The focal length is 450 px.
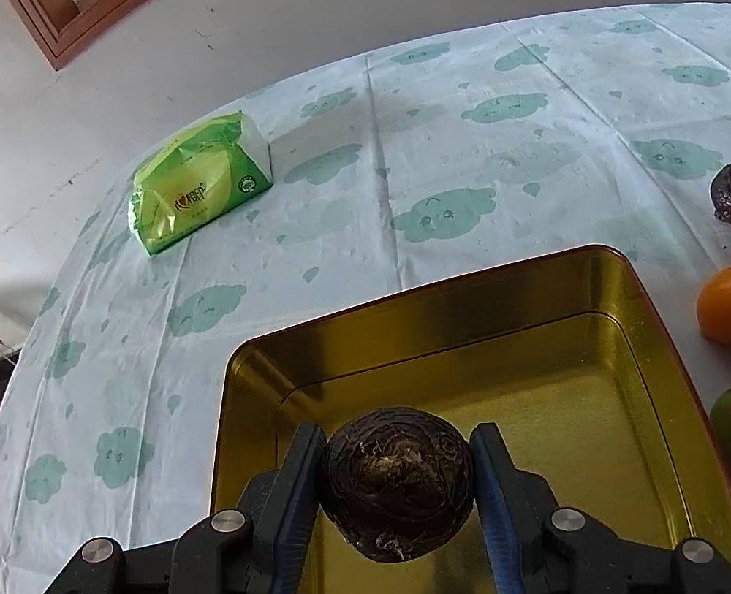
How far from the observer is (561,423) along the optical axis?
0.557 ft

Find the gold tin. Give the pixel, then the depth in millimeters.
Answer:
(657, 336), 131 millimeters

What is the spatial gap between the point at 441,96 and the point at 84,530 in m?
0.444

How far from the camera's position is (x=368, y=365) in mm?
209

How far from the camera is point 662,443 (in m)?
0.143

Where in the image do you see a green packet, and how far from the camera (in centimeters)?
(200, 183), 35.6 centimeters

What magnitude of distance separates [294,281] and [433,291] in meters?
0.131

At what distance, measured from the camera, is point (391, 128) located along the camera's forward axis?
0.365 m

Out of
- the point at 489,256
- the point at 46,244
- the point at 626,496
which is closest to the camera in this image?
the point at 626,496

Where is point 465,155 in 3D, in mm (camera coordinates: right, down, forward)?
(70, -102, 306)

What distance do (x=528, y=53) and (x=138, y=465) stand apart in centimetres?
48.2

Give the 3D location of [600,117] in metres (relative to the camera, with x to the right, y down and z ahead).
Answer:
(0.171, -0.137, 0.282)

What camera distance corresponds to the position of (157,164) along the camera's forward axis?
1.161 feet

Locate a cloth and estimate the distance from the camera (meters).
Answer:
(474, 153), 0.303 meters

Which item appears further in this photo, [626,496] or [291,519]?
[626,496]

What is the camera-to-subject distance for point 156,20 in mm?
655

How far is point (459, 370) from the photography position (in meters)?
0.204

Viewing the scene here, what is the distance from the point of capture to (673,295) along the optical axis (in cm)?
18.2

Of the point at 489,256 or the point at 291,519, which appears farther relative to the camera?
the point at 489,256
